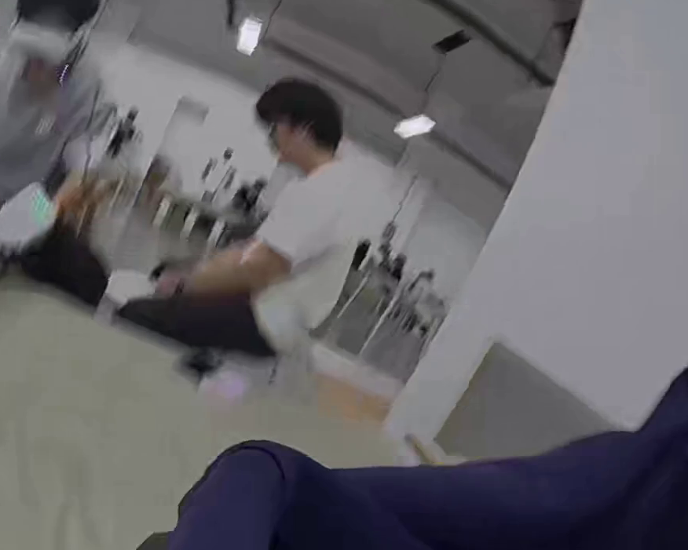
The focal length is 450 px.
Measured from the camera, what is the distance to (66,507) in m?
0.379

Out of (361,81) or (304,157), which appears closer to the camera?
(304,157)

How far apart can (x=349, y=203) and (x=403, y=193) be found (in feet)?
27.332

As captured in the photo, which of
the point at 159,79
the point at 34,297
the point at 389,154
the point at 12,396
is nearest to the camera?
the point at 12,396

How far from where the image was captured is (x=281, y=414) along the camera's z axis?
956mm

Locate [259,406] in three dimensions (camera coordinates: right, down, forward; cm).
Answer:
(-18.0, 28.7, 93.7)

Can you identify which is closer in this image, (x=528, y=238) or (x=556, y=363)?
(x=556, y=363)

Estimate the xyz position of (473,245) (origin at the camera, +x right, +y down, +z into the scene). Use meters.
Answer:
(2.859, -0.705, 9.744)

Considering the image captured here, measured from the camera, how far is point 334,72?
28.084 feet

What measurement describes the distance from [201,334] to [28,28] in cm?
93.0

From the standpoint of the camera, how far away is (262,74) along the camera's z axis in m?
8.207

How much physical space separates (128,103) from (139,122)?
0.430m

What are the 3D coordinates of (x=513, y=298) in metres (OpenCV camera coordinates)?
(0.555, 0.058, 1.422)

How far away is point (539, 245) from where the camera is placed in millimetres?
1416

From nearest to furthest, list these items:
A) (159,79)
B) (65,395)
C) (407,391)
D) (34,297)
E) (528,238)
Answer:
1. (65,395)
2. (34,297)
3. (528,238)
4. (407,391)
5. (159,79)

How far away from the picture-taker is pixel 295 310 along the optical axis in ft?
4.053

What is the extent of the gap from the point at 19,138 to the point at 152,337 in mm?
728

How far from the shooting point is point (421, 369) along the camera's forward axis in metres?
1.696

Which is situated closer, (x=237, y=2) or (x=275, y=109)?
(x=275, y=109)

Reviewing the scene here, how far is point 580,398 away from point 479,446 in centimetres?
29.6

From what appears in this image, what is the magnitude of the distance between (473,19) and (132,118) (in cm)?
622.3

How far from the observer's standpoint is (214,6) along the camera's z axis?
7.568 meters

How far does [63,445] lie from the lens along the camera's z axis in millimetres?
469
